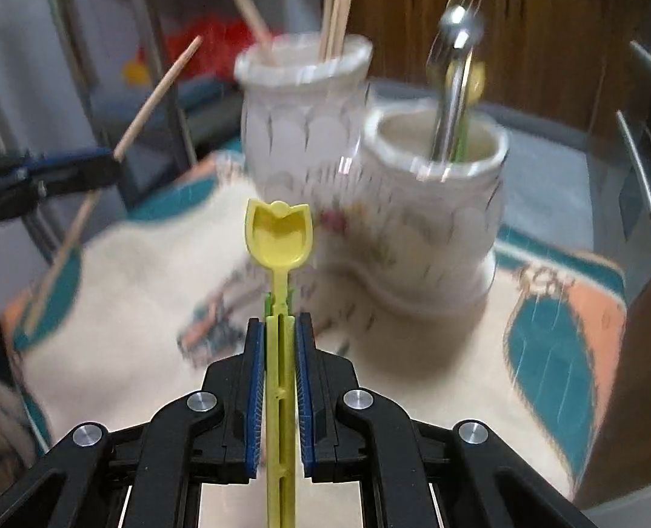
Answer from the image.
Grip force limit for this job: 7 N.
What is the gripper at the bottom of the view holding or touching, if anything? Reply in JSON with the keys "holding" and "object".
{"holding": true, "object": "yellow tulip-shaped spoon"}
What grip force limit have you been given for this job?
The grip force limit is 7 N.
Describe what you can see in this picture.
Black gripper fingers hold a yellow tulip-shaped utensil in front of white ceramic holders containing chopsticks and metal utensils, on a patterned cloth, with another gripper holding a wooden stick at the left.
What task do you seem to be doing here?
I seem to be sorting utensils and chopsticks into or out of the ceramic holders.
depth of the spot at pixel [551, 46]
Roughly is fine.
109 cm
